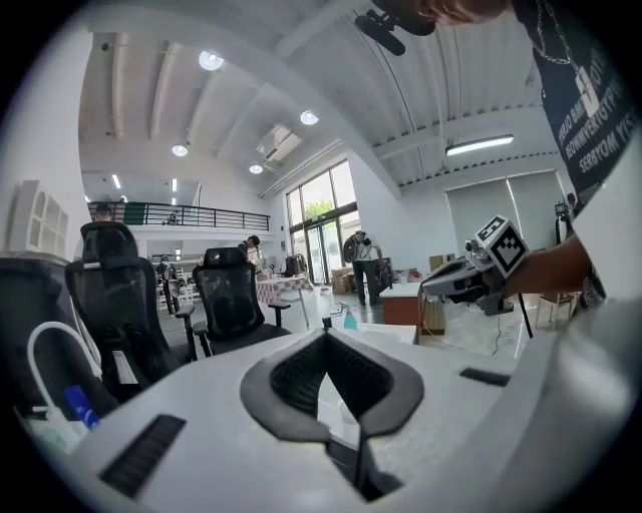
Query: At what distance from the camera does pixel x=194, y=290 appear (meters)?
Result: 4.559
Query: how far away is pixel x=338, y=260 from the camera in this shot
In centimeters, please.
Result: 546.6
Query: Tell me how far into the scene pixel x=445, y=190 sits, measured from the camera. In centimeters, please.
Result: 301.9
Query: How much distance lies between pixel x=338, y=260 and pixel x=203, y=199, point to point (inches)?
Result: 236.1
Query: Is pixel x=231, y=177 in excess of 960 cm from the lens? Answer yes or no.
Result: no
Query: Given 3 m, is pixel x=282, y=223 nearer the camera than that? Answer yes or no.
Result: no
